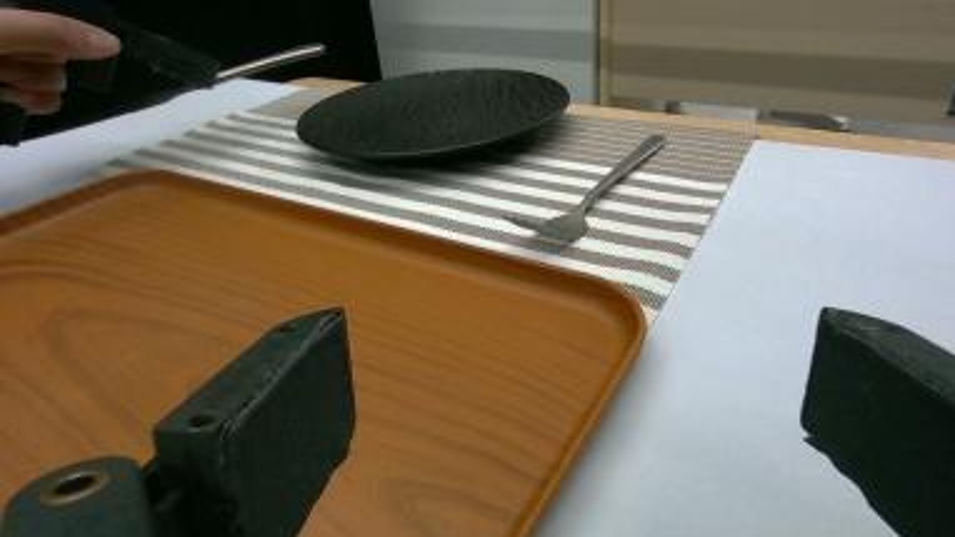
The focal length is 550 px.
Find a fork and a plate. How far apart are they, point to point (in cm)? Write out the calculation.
Fork: at (563, 228), depth ≈ 29.3 cm
Plate: at (438, 113), depth ≈ 44.4 cm
Gap across the image ≈ 14.7 cm
Depth gap = 44.4 - 29.3 = 15.1 cm
Total distance = sqrt(gap across the image^2 + depth gap^2) = sqrt(14.7^2 + 15.1^2) = 21.1 cm
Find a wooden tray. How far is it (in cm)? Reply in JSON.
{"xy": [161, 263], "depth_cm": 28.7}
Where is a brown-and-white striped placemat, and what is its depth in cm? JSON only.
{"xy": [446, 201], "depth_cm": 33.2}
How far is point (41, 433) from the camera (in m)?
0.193
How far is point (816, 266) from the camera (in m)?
0.254
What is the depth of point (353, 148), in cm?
38.3
